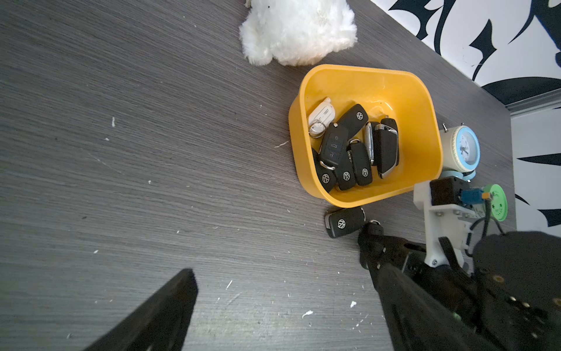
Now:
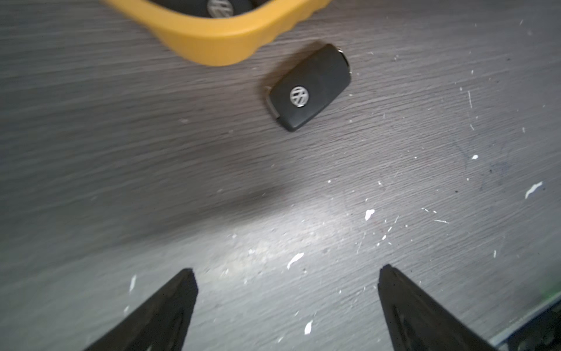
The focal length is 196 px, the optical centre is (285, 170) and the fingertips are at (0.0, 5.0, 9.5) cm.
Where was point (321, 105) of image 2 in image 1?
[349, 231]
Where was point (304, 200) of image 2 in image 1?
[323, 277]
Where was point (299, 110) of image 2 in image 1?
[339, 229]
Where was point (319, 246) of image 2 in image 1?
[322, 311]
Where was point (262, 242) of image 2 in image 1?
[296, 292]
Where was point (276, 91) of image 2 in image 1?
[333, 216]
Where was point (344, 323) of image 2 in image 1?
out of view
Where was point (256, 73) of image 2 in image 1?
[324, 203]
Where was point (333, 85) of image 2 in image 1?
[356, 225]
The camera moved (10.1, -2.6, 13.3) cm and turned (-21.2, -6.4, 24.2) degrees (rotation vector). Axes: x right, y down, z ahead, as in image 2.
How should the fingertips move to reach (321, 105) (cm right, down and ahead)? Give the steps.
Same point in image 1: (349, 231)
Lens distortion: small
Without the rotation = (349, 231) rotated by (21.2, 6.4, -24.2) degrees = (377, 123)
Shift in x = 377 − 321 = 56 px
Pixels from centre = 377 − 285 = 92 px
Depth = (focal length × move right − pixels from centre × move ahead) / shift = (196 × 10.1 − 92 × 13.3) / 56 = (1979.6 − 1223.6) / 56 = 756 / 56 = 13.5 cm
Right of the camera ≈ 2.6 cm
Down from the camera ≈ -4.2 cm
From the fingertips = (right, down, depth) − fingertips = (2.6, -4.2, 13.5) − (0.0, 5.0, 9.5) = (2.6, -9.2, 4.0) cm
Between the fingers? no
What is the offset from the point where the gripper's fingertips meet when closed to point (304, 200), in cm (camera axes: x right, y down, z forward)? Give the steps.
Same point in image 1: (323, 277)
Lens distortion: small
Without the rotation = (323, 277) rotated by (21.2, 6.4, -24.2) degrees = (365, 173)
Shift in x = 365 − 304 = 61 px
Pixels from centre = 365 − 285 = 80 px
Depth = (focal length × move right − pixels from centre × move ahead) / shift = (196 × 10.1 − 80 × 13.3) / 61 = (1979.6 − 1064) / 61 = 915.6 / 61 = 15.0 cm
Right of the camera = (x − centre x) × depth / focal length = (304 − 285) × 15.0 / 196 = 1.5 cm
Down from the camera = (y − centre y) × depth / focal length = (200 − 170) × 15.0 / 196 = 2.3 cm
From the fingertips = (right, down, depth) − fingertips = (1.5, 2.3, 15.0) − (0.0, 5.0, 9.5) = (1.5, -2.7, 5.5) cm
Between the fingers? no
